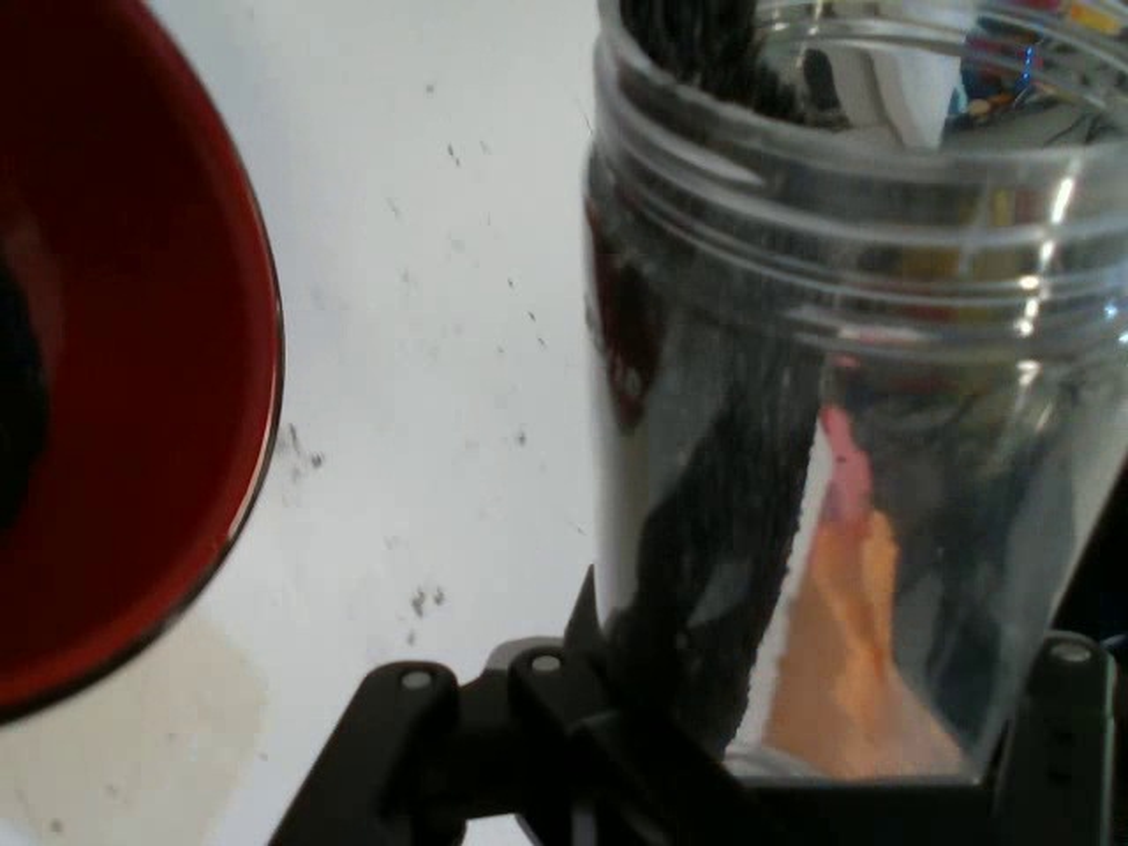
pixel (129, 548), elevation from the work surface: 5 cm
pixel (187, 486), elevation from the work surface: 5 cm
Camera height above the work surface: 24 cm
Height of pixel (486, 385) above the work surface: 0 cm
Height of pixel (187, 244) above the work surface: 5 cm
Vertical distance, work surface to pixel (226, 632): 0 cm
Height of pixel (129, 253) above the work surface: 3 cm
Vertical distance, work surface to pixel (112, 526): 4 cm
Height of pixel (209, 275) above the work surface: 5 cm
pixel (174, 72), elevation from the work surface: 6 cm
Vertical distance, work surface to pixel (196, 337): 5 cm
